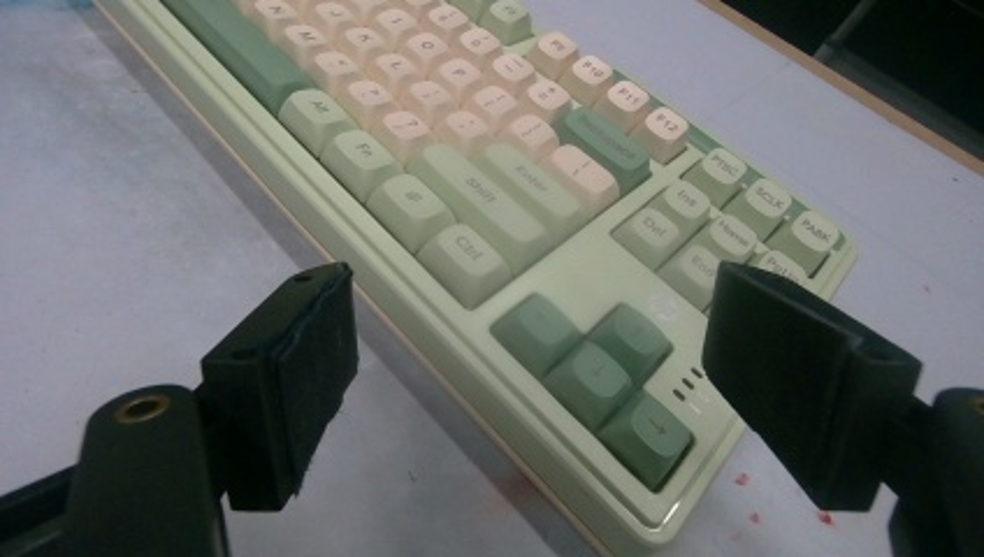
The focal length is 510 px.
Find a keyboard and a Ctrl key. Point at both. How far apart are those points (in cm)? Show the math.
Keyboard: at (534, 212), depth: about 15.8 cm
Ctrl key: at (460, 258), depth: about 13.9 cm
Gap in the image plane: about 2.7 cm
Depth gap = 15.8 - 13.9 = 1.9 cm
Distance = sqrt(gap in the image plane^2 + depth gap^2) = sqrt(2.7^2 + 1.9^2) = 3.3 cm
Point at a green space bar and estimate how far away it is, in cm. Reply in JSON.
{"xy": [233, 40], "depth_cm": 17.3}
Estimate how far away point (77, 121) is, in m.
0.169
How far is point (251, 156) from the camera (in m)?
0.163
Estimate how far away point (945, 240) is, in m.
0.271
